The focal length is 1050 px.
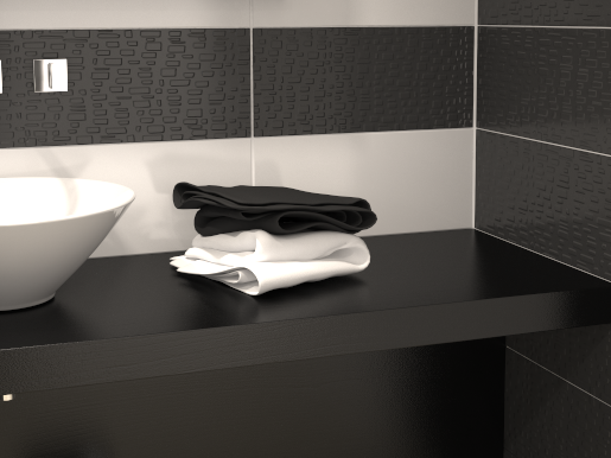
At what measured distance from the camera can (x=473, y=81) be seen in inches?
112

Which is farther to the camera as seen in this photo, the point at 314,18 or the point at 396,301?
the point at 314,18

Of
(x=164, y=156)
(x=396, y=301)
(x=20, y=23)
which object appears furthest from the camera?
(x=164, y=156)

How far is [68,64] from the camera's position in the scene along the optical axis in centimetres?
248

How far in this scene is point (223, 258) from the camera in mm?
2353

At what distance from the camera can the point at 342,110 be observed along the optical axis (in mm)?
2735

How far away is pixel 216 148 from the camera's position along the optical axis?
264 cm

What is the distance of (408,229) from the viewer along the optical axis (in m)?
2.86

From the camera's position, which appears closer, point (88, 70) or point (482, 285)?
point (482, 285)

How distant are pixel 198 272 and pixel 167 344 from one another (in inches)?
14.3

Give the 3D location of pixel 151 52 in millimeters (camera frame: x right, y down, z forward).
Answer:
(-377, -429, 2539)

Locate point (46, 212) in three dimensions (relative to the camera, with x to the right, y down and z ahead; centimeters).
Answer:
(-59, -4, 240)

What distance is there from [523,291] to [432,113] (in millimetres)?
716

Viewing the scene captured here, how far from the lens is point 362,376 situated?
2690 mm

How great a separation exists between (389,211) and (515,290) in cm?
62

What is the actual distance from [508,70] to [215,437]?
117 centimetres

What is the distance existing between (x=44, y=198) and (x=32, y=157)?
0.14 meters

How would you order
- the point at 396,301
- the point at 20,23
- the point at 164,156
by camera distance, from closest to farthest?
1. the point at 396,301
2. the point at 20,23
3. the point at 164,156

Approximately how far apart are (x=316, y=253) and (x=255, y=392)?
450mm

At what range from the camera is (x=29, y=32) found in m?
2.43

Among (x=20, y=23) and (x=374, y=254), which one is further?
(x=374, y=254)

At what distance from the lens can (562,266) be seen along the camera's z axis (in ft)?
8.17

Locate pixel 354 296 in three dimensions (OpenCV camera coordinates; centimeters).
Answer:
(10, 14, 224)
